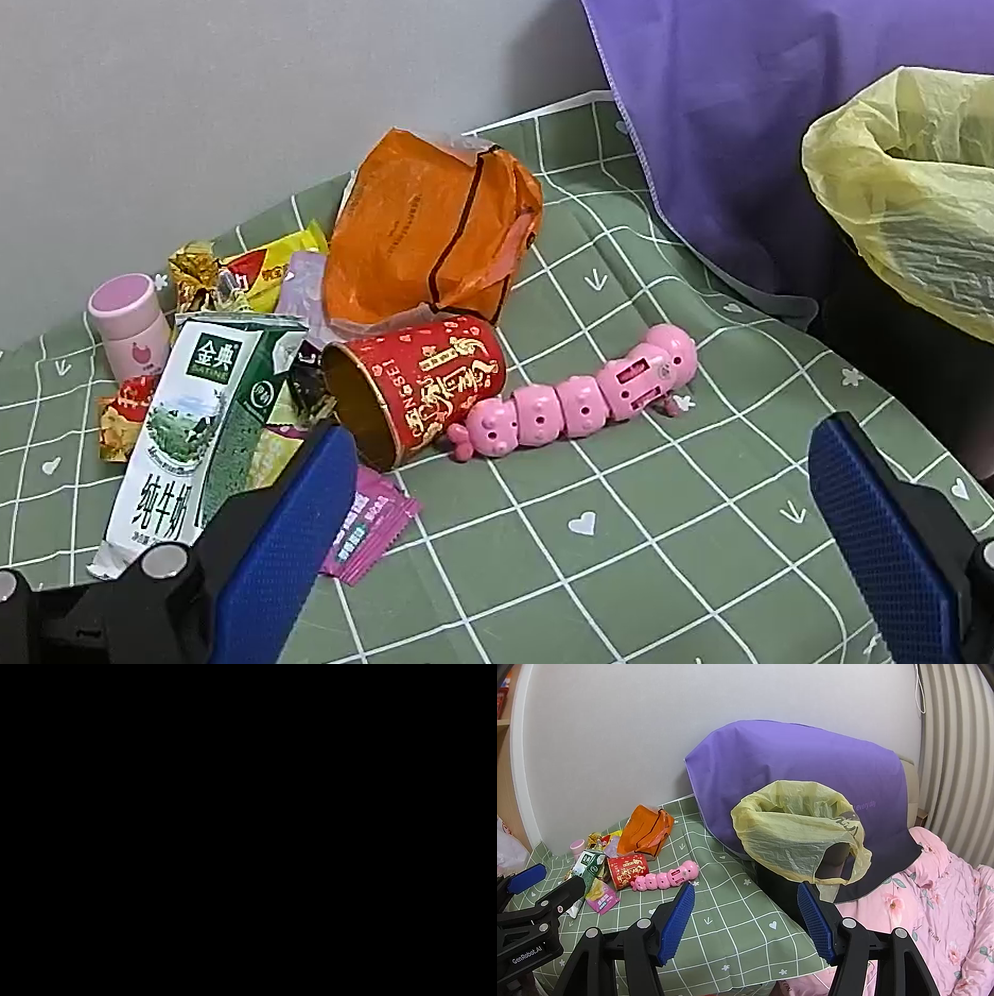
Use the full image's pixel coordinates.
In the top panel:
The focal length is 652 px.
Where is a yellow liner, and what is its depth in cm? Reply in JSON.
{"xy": [959, 208], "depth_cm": 29.8}
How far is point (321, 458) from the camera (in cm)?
9.7
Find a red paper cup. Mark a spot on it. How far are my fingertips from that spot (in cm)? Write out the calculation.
Where the fingertips would meet: pixel (578, 431), depth ≈ 13.1 cm
Red paper cup: pixel (418, 391), depth ≈ 30.3 cm
Ahead = object depth − fingertip depth = 30.3 − 13.1 = 17.2 cm
Right of the fingertips ≈ -7.8 cm
Down from the fingertips ≈ 2.8 cm
Straight-line distance = √(ahead² + right² + down²) = √(17.2² + (-7.8)² + 2.8²) = 19.1 cm
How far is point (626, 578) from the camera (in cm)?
26.6
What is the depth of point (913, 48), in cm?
49.3
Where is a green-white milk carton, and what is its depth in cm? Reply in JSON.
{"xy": [189, 431], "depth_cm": 26.7}
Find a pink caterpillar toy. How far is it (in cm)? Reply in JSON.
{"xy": [587, 400], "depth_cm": 33.5}
